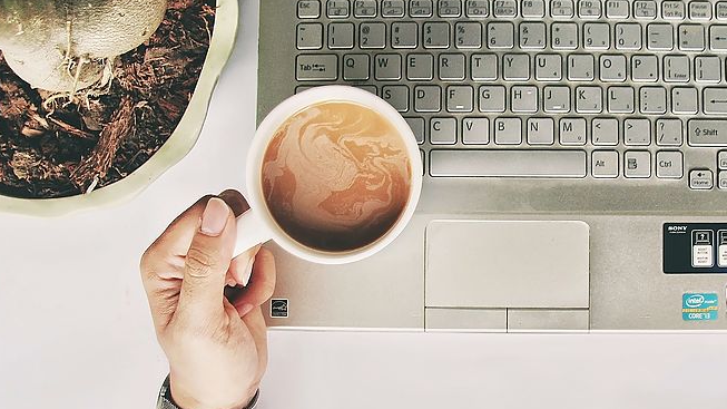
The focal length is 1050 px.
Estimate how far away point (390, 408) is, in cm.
67.5
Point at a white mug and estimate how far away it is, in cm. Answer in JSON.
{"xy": [261, 213], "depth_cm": 56.5}
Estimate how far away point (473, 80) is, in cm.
63.5
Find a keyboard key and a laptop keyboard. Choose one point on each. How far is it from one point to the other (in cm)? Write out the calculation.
Keyboard key: at (508, 163), depth: about 63.3 cm
Laptop keyboard: at (554, 80), depth: about 63.4 cm
Difference across the image: about 5.7 cm
Depth difference = 63.4 - 63.3 = 0.1 cm
Distance = sqrt(difference across the image^2 + depth difference^2) = sqrt(5.7^2 + 0.1^2) = 5.7 cm
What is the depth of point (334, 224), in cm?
60.1
